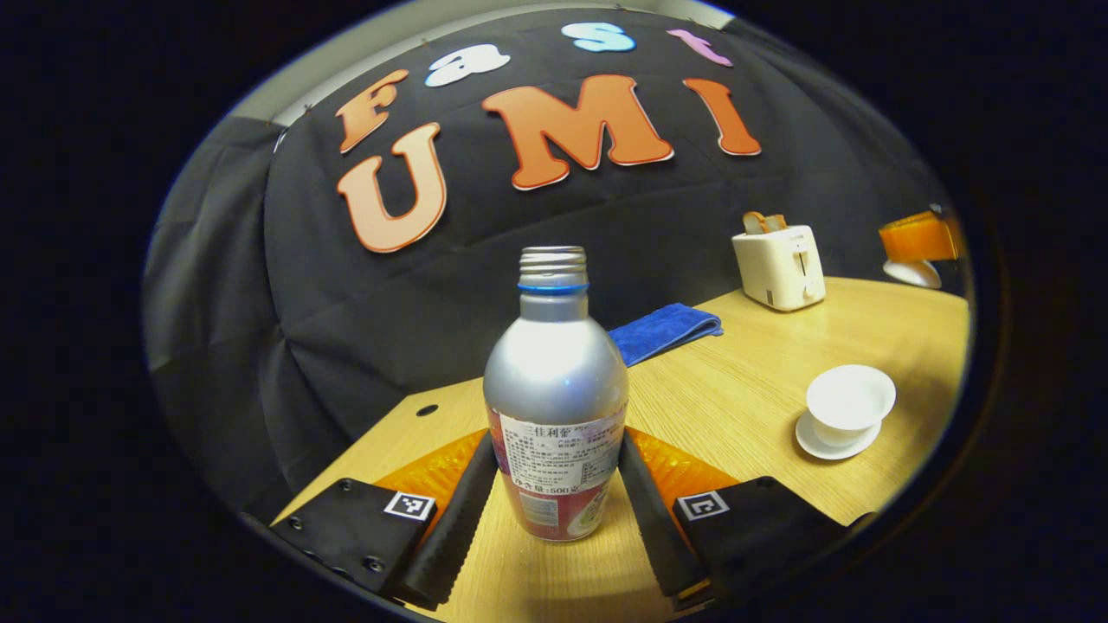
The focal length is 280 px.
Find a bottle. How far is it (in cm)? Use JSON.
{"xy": [556, 370], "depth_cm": 9.1}
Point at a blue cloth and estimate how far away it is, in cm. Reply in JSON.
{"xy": [679, 323], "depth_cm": 46.3}
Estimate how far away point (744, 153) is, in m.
0.458
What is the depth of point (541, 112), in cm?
43.2
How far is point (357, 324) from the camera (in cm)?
53.7
